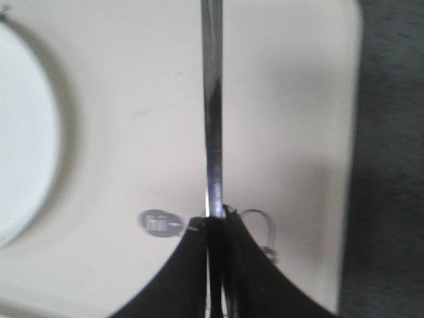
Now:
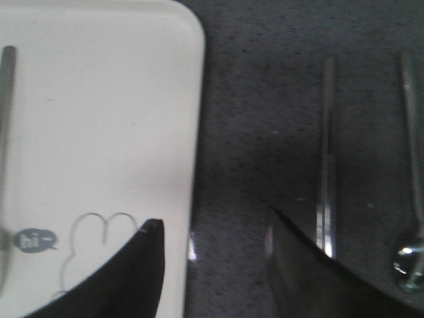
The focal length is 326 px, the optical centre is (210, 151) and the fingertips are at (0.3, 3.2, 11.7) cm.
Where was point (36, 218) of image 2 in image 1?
[162, 198]
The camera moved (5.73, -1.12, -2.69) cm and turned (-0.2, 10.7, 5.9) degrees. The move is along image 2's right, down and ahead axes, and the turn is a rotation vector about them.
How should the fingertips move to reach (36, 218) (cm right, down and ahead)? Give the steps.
In image 1: (162, 198)
Lens distortion: small
Without the rotation = (162, 198) rotated by (0.2, -10.7, -5.9) degrees = (103, 207)
Parallax in x = 103 - 36 = 67 px
Pixels from centre = 103 - 210 = -107 px
Depth = (focal length * move right - pixels from centre * move ahead) / parallax = (326 * 5.73 - (-107) * (-2.69)) / 67 = (1867.98 - 287.83) / 67 = 1580.15 / 67 = 23.6 cm
Right of the camera = (x - centre x) * depth / focal length = (36 - 210) * 23.6 / 326 = -12.6 cm
Down from the camera = (y - centre y) * depth / focal length = (218 - 151) * 23.6 / 326 = 4.9 cm
Offset = (right, down, depth) - fingertips = (-12.6, 4.9, 23.6) - (0.3, 3.2, 11.7) = (-12.9, 1.7, 11.9) cm
Between the fingers? no
